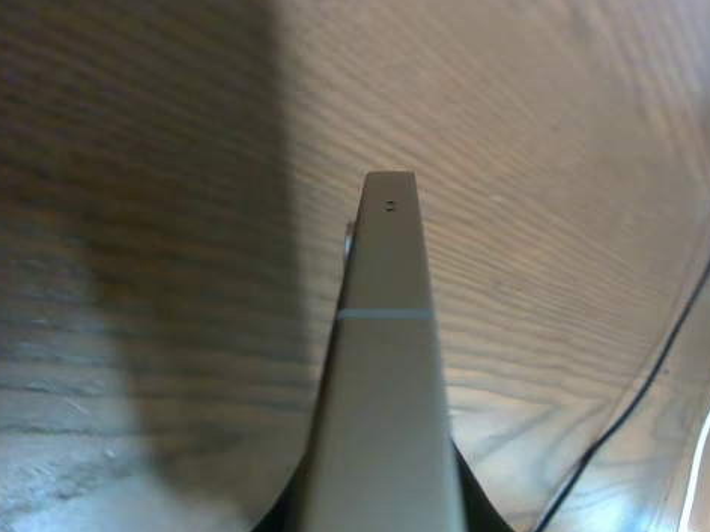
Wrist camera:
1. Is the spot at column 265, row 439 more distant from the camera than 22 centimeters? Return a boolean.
false
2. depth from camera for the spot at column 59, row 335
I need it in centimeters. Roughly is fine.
Depth: 11 centimeters.
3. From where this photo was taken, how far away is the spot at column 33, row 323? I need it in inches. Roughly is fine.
4 inches from the camera.
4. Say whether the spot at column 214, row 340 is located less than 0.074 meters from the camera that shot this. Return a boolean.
false
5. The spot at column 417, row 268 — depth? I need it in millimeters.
Estimated at 94 millimeters.
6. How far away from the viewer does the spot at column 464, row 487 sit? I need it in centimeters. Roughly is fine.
Its depth is about 6 centimeters.
